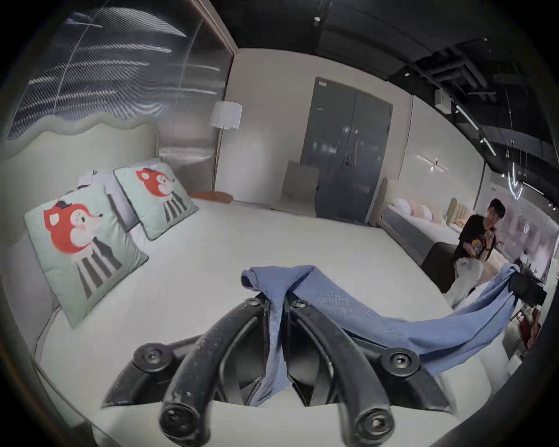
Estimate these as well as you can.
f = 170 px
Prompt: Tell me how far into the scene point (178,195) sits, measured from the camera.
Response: 81.2cm.

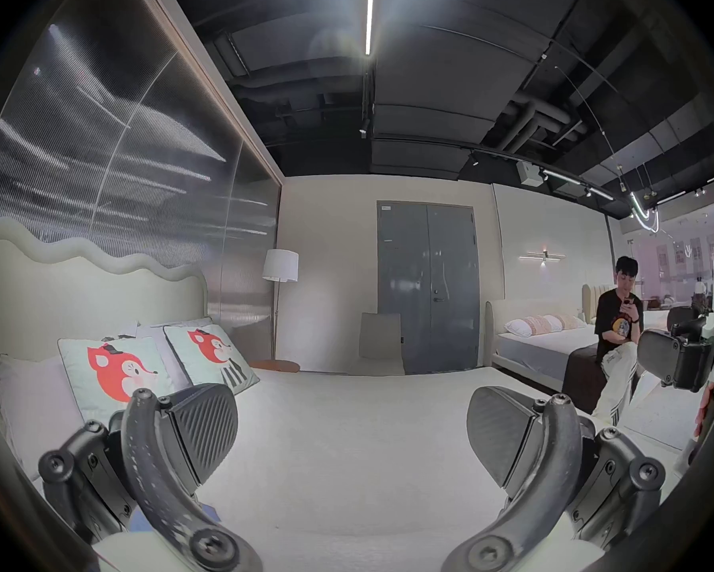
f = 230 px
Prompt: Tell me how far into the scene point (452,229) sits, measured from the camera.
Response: 293.3cm.

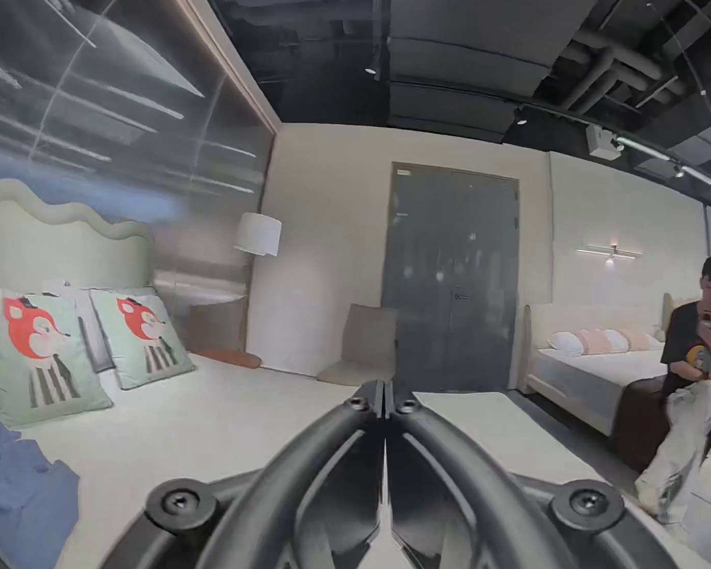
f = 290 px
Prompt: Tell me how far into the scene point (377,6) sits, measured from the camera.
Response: 128.9cm.

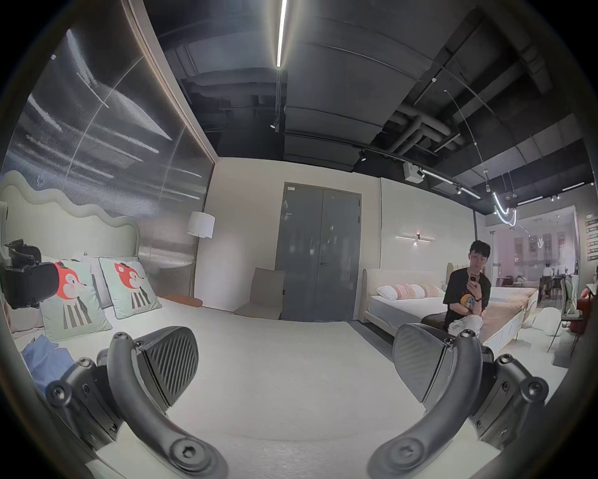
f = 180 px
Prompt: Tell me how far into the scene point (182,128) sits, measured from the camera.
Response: 167.5cm.

